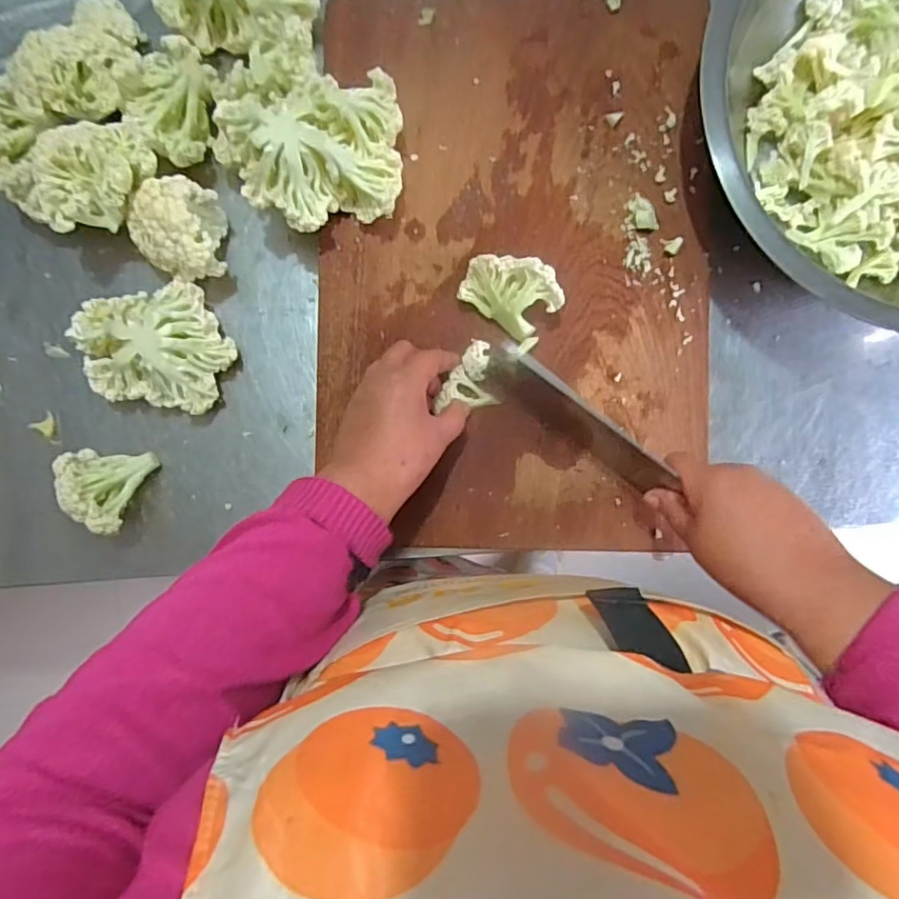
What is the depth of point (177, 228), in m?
0.484
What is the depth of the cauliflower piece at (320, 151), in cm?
48.4
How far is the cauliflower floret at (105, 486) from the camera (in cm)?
52.1
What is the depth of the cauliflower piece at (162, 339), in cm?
52.2
